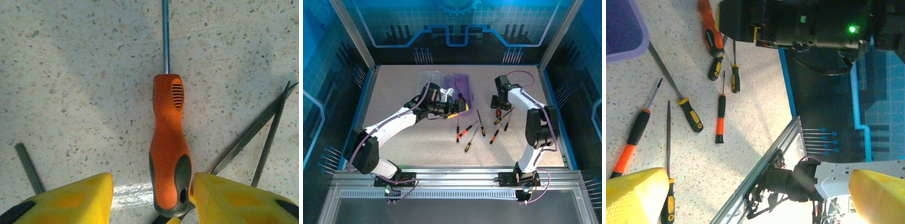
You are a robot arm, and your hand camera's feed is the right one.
Does the TCP fall short of the case at <623, 28> after 79 millimetres along its heading? True or false?
=> true
Is the case at <623, 28> on the gripper's right or left side? Tell me briefly.
=> Pretty sure it's left.
